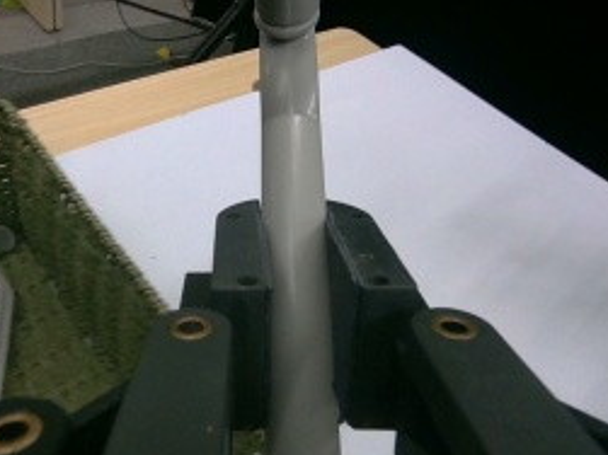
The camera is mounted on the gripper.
Which is at less depth: the surface at (466, 61) or the surface at (352, 393)? the surface at (352, 393)
Which is at less depth: the surface at (354, 262) or the surface at (429, 233)? the surface at (354, 262)
Which is at less depth: the surface at (3, 267) or the surface at (124, 342)? the surface at (124, 342)
I want to know how far the surface at (25, 432) is from the camera. 0.058 m
